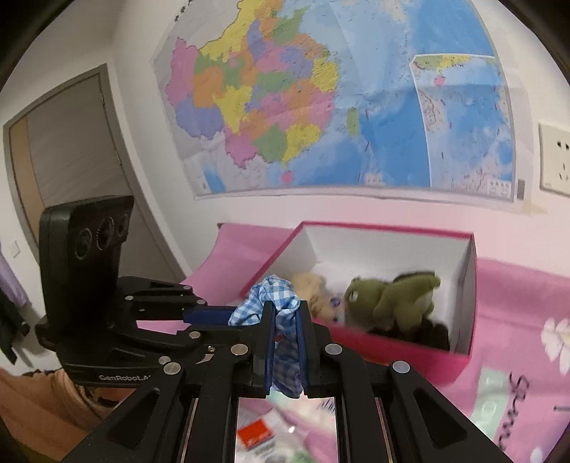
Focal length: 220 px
How much extra depth does pixel column 375, row 140 have over pixel column 116, row 363?
A) 192 mm B) 406 mm
-> A
More than 3000 mm between the camera and pixel column 149, row 174?
A) No B) Yes
-> A
Which one is more in the foreground, pixel column 160, row 129 or pixel column 393, row 211?
A) pixel column 393, row 211 B) pixel column 160, row 129
-> A
Check whether the distance from the camera to pixel column 353, row 325 exceeds 200 mm.
A) No B) Yes
-> B
Can you tell how far pixel column 324, row 388 is from the camera?
A) 66 mm B) 36 mm
-> A
